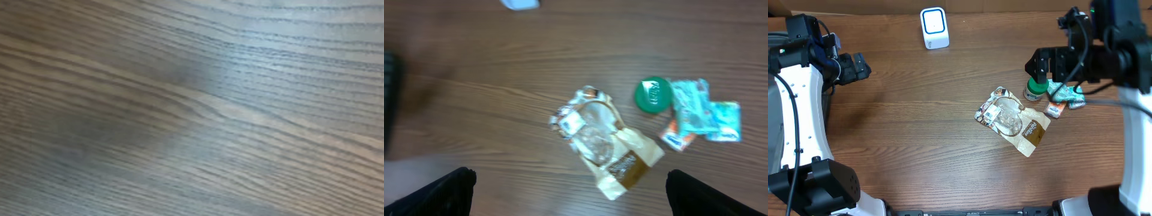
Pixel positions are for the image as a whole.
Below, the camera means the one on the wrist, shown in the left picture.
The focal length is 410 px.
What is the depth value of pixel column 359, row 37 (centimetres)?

around 30.5 cm

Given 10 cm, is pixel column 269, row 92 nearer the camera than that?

nope

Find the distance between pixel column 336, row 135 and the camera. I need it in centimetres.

around 31.7 cm

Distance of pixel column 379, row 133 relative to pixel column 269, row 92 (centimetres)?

around 9.4 cm

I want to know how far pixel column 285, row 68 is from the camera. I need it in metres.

around 0.304 m

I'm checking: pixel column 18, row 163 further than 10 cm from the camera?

yep

